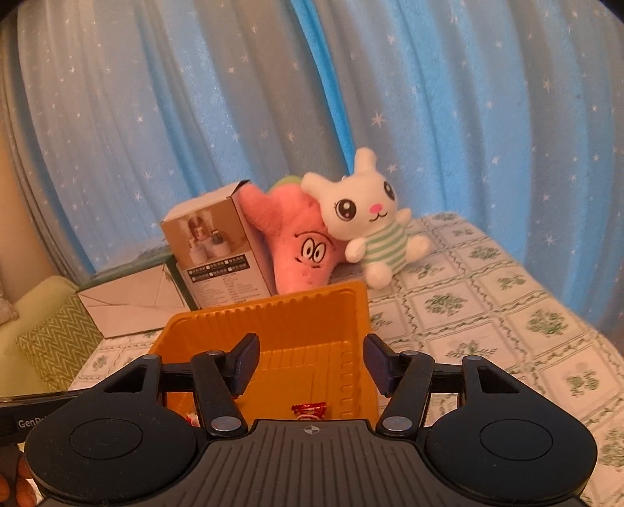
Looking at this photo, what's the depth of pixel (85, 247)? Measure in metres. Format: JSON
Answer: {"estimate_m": 1.017}
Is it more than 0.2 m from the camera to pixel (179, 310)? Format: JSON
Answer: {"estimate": true}
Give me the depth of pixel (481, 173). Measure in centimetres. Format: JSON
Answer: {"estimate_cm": 55.6}
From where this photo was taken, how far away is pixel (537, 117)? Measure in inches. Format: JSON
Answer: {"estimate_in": 16.9}
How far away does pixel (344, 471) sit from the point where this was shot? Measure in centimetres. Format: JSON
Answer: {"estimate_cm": 4.4}
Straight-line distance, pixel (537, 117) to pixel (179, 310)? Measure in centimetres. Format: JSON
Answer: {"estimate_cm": 82.9}
